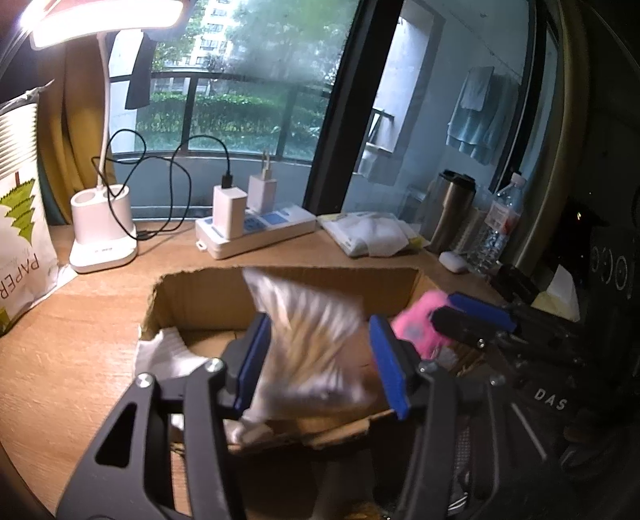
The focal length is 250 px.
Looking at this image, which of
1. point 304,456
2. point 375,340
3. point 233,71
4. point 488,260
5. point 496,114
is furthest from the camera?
point 496,114

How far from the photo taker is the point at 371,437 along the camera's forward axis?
0.154 meters

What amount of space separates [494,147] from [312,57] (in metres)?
1.561

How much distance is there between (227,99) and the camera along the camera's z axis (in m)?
0.373

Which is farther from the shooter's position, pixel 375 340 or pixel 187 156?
pixel 187 156

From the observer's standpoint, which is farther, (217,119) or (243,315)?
(217,119)

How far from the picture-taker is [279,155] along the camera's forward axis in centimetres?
49.4

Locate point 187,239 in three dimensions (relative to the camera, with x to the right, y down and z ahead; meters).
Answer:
(-0.187, -0.027, 0.314)

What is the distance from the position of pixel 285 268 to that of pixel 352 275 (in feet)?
0.214

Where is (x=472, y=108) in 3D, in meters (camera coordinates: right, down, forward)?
(1.099, -1.068, 1.248)

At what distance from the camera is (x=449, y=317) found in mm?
137

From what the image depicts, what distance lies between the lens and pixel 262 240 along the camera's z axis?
337 mm

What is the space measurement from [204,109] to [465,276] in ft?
1.961

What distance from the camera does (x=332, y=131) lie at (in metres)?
0.458

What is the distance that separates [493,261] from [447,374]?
0.458 meters

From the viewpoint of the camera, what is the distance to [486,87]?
41.65 inches

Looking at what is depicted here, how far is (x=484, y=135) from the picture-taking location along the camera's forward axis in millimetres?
1263
